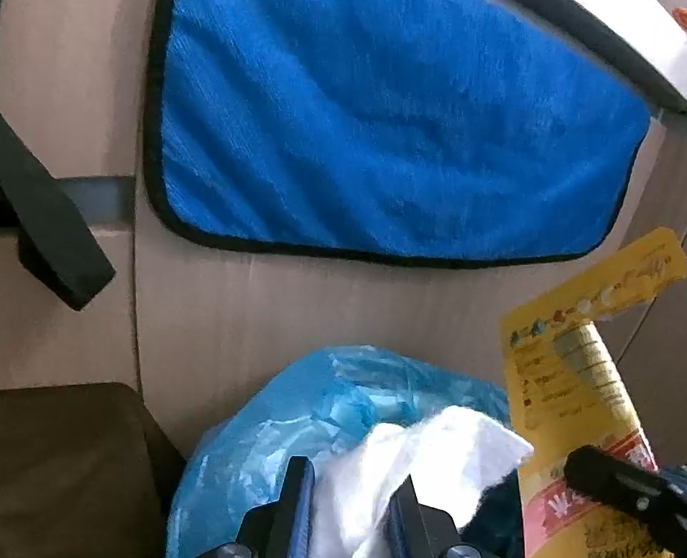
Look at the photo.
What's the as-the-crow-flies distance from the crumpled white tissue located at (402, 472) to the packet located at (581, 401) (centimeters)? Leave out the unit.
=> 9.6
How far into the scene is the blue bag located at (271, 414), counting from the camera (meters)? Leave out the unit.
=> 0.196
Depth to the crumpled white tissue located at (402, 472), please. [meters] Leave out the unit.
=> 0.105
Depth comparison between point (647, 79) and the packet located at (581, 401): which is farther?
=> point (647, 79)
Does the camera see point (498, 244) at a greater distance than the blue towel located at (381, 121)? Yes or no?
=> yes
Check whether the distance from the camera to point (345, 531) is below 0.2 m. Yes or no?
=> yes
